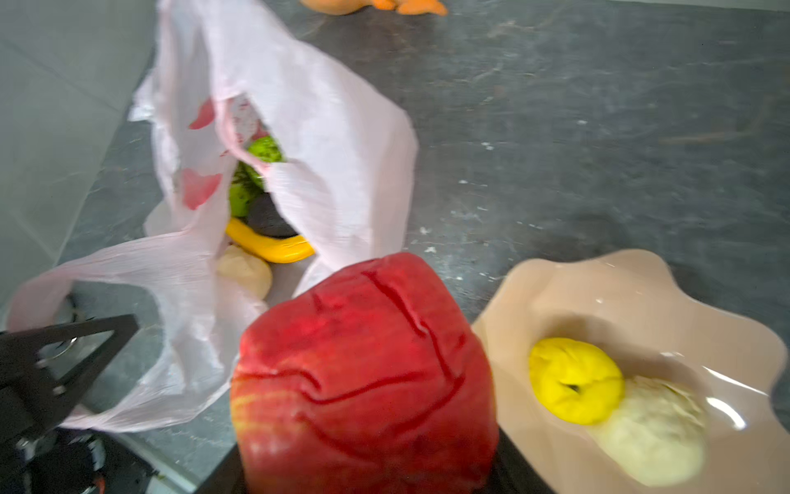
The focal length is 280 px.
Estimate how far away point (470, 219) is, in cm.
33.9
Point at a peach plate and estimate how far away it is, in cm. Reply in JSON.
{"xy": [599, 282], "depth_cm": 26.1}
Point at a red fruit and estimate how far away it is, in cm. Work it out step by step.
Pixel: (367, 367)
Endpoints: (233, 373), (491, 373)
Span in the image = 491 - 233 = 258 px
True span ≈ 6.1 cm
Distance from the camera = focal length · true span / span in the image = 280 · 6.1 / 258 = 6.6 cm
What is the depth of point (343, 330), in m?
0.068
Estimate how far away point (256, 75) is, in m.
0.179
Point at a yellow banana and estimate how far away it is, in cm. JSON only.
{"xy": [274, 250], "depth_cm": 35.4}
